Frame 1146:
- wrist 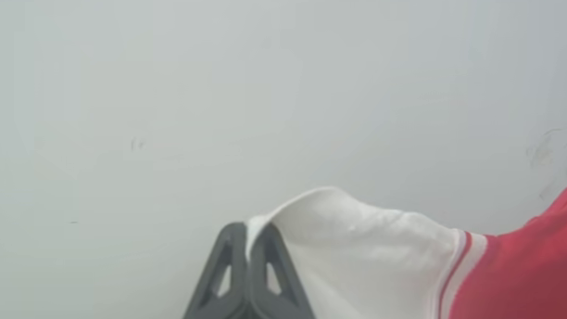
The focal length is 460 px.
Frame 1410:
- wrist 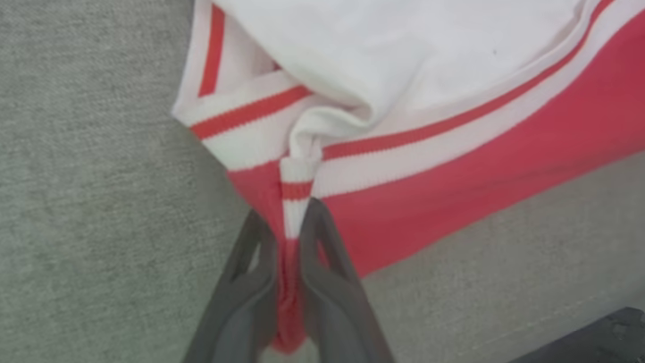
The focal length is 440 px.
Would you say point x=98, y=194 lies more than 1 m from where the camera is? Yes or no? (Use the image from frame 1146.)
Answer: No
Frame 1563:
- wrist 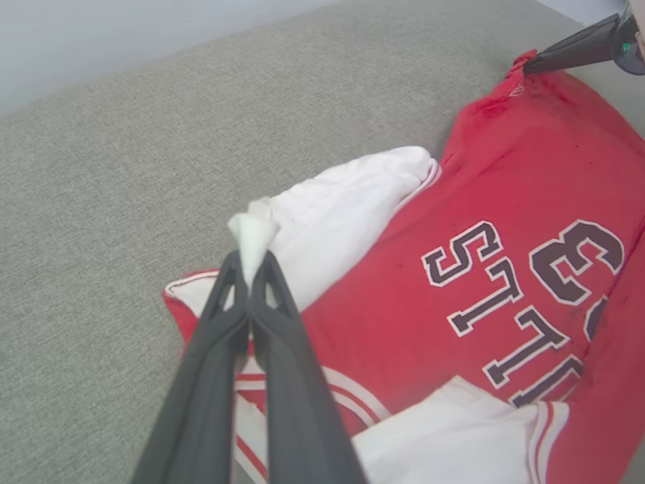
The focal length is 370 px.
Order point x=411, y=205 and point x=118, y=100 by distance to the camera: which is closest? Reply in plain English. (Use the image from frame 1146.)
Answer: Looks like point x=118, y=100.
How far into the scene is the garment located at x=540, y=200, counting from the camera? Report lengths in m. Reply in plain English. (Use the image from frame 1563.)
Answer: The garment located at x=540, y=200 sits about 0.302 m away.
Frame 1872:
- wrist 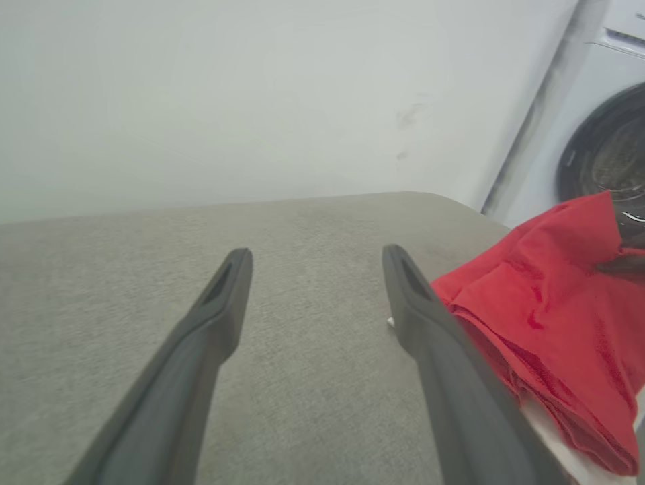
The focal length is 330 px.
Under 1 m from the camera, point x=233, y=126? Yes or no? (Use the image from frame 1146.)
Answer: Yes
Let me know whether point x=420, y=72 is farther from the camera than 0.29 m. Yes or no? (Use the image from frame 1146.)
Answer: Yes
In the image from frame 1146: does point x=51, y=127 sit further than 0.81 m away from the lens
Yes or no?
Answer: No
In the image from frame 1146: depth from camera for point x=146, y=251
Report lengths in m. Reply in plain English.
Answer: About 0.649 m.
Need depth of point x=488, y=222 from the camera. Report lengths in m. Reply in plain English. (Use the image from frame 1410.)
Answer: Estimated at 0.155 m.
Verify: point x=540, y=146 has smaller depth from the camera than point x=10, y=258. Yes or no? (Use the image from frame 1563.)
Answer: No
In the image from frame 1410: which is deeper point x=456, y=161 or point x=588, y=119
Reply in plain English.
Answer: It would be point x=588, y=119.
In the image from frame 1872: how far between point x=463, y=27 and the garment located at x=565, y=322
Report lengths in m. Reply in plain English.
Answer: Somewhere around 0.721 m.
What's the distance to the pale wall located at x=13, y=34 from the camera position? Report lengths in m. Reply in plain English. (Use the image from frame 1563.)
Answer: Depth: 0.355 m.
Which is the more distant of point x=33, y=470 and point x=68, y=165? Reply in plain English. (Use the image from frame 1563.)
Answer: The farther one is point x=68, y=165.
